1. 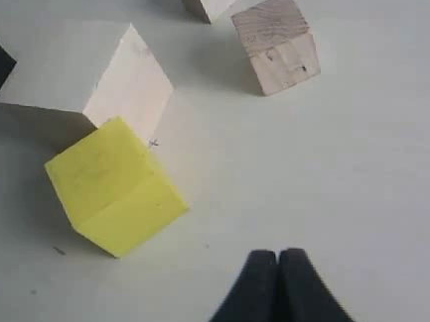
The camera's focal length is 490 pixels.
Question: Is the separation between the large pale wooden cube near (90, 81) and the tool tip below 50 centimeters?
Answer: yes

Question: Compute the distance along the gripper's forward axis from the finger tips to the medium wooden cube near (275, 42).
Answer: 25.7 centimeters

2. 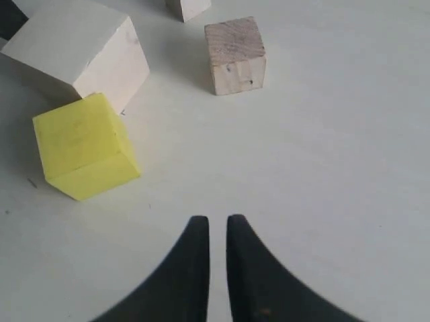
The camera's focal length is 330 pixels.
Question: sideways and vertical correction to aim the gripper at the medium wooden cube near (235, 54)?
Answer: 2.1 centimeters to the right, 4.9 centimeters up

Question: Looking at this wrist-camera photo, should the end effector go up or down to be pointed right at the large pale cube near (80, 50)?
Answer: up

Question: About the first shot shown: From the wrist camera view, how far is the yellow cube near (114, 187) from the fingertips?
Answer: 21.1 centimeters

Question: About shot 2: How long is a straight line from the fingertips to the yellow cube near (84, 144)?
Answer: 17.4 centimeters

